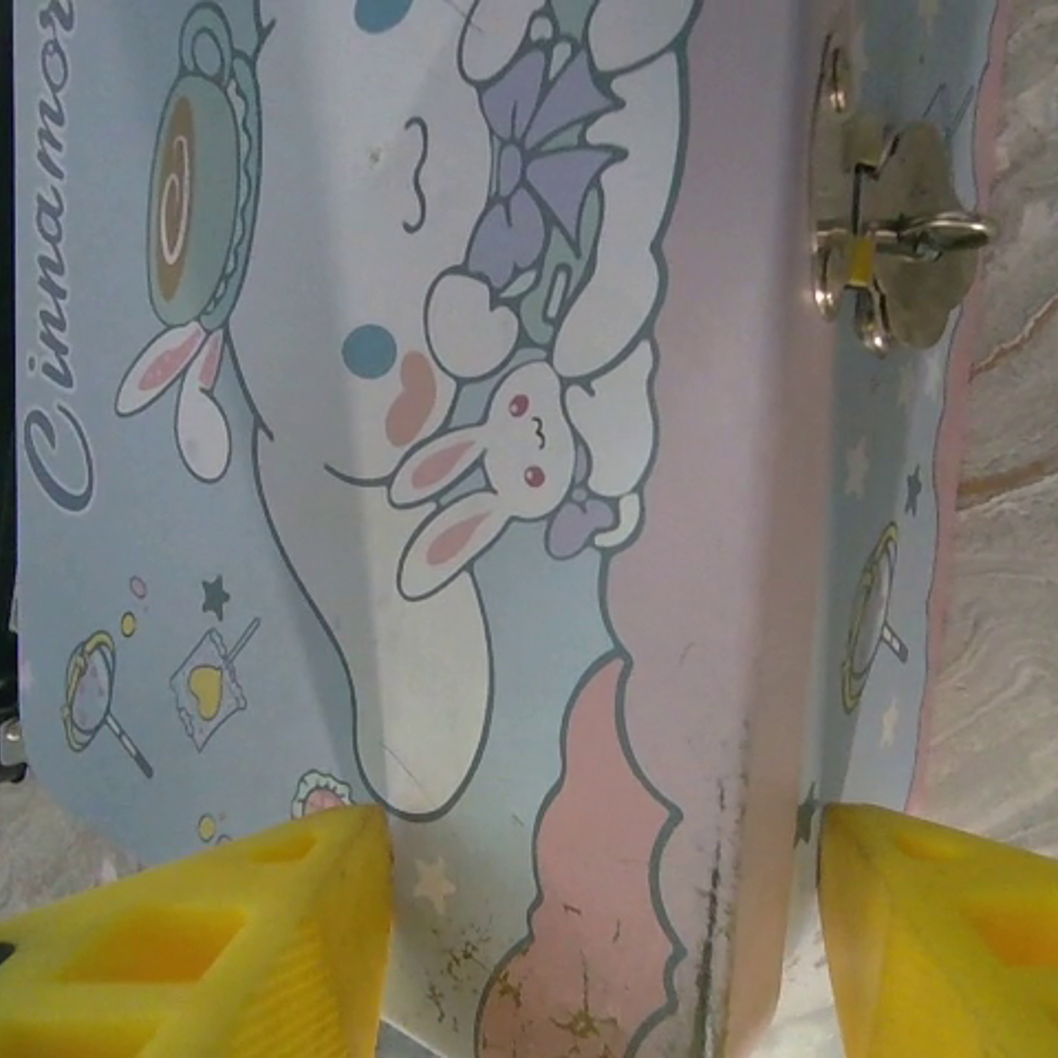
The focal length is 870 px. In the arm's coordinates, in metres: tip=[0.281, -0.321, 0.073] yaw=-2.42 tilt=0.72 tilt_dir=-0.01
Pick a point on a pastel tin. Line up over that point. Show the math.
Pastel tin: at (536, 441)
Going straight down, the gripper lands at: (592, 849)
Gap right in the picture ~ 0.001 m
Gap up in the picture ~ 0.043 m
Picture right, in the arm's axes = (cos(yaw), sin(yaw)) = (cos(-2.42), sin(-2.42)) = (-0.751, -0.661)
Picture up, in the arm's axes = (-sin(yaw), cos(yaw)) = (0.661, -0.751)
Move = gap right * picture right + gap up * picture up = 0.001 * (-0.751, -0.661) + 0.043 * (0.661, -0.751) = (0.028, -0.033) m
New position = tip + move = (0.281, -0.321) + (0.028, -0.033) = (0.309, -0.354) m
Length of the move = sqrt(0.028**2 + (-0.033)**2) = 0.043 m
Lined up to begin with (within 0.02 m)? 0.043 >= 0.02, so no
